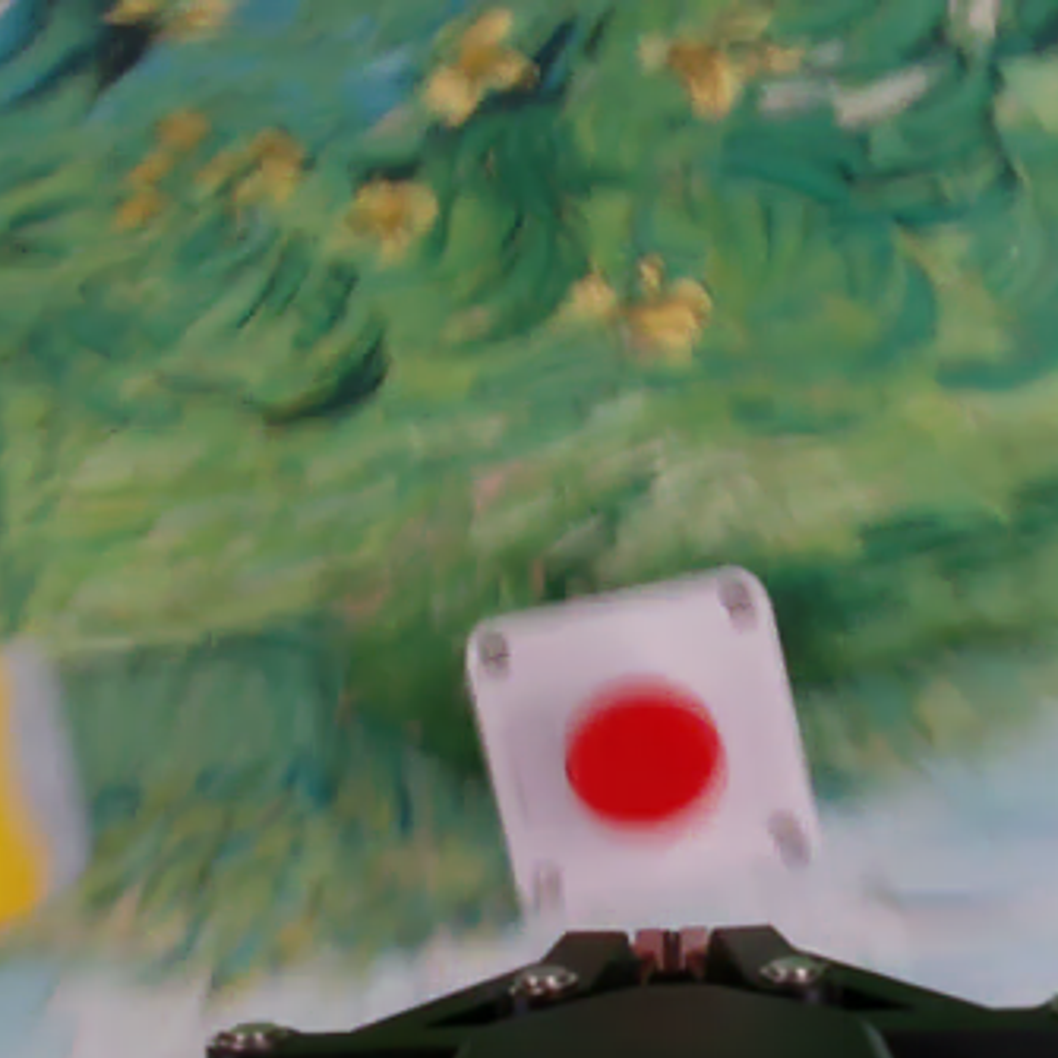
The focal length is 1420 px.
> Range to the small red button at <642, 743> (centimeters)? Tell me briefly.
Measured from the camera, the small red button at <642, 743> is 31.5 centimeters away.
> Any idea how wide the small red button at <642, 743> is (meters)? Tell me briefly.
The real width of the small red button at <642, 743> is roughly 0.034 meters.
